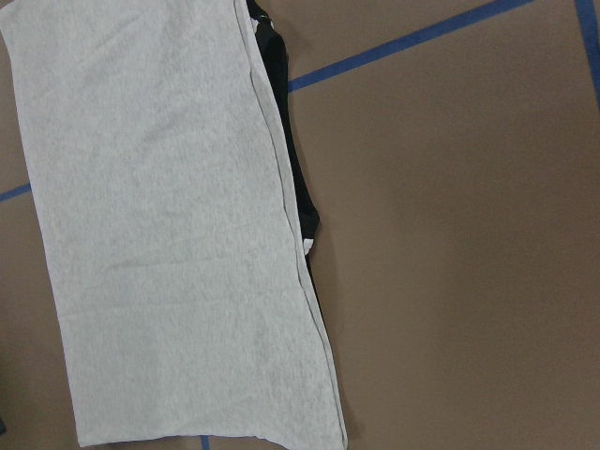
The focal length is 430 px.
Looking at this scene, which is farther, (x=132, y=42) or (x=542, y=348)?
(x=132, y=42)

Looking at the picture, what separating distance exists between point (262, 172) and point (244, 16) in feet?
0.464

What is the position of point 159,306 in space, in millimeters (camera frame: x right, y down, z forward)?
(-149, 87, 456)

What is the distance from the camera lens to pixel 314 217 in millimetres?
375

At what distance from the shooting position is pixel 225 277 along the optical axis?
418 millimetres

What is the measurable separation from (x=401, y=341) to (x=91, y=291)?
355mm

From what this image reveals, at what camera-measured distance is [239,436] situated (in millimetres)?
426

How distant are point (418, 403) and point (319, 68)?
0.946 feet

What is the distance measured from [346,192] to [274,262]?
0.092m

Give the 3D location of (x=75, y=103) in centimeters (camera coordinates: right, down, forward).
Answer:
(-25.7, -13.7, 49.4)

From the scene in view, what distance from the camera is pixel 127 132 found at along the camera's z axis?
46.0cm

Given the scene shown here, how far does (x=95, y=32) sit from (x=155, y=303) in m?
0.306

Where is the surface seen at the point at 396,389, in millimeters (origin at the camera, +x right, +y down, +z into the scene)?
(78, 137, 357)

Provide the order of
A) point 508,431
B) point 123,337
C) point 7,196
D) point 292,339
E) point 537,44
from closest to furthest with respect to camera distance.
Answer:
point 537,44 < point 508,431 < point 292,339 < point 123,337 < point 7,196

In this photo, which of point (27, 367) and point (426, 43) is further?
point (27, 367)

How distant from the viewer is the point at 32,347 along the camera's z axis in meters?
0.555

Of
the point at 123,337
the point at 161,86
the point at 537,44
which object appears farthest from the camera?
the point at 123,337

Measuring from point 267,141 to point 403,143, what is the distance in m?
0.120

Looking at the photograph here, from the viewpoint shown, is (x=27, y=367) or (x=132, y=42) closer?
(x=132, y=42)

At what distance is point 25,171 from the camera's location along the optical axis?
54.2cm

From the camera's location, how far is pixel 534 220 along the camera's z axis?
0.307 meters

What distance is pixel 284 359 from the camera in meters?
0.397

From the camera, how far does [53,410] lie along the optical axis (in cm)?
54.4
